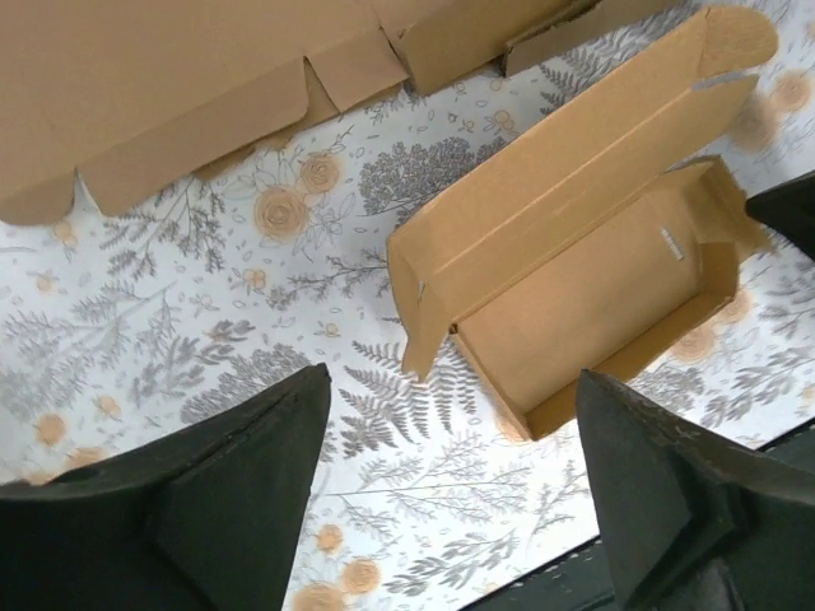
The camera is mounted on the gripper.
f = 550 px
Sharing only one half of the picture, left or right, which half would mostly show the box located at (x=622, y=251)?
right
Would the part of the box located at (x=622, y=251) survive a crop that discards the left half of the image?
yes
